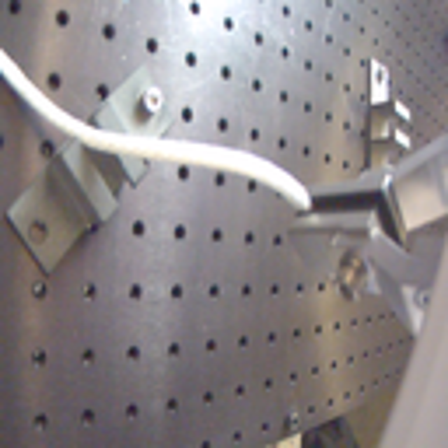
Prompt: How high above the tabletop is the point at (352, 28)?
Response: roughly 0.0 cm

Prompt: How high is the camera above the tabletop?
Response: roughly 17.7 cm

